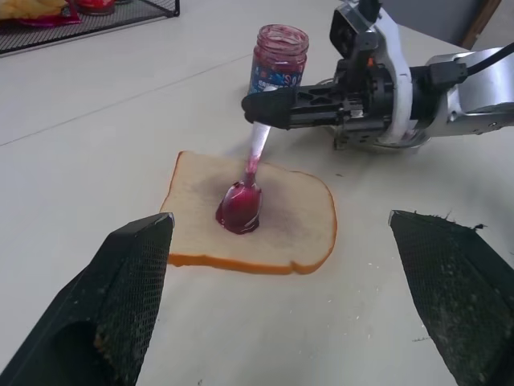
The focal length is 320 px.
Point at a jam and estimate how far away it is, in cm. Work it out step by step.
Position in the image: (283, 44)
Endpoints: (253, 57), (304, 63)
Size in pixels = sqrt((304 - 253)**2 + (63 - 57)**2) = 51 px
True size ~ 5.2 cm
Distance = focal length * true size / size in pixels = 320 * 5.2 / 51 = 32.6 cm
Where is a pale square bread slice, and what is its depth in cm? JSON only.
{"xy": [293, 240], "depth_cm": 23.1}
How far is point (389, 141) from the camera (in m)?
0.258
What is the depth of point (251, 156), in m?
0.268
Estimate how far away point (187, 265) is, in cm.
21.1
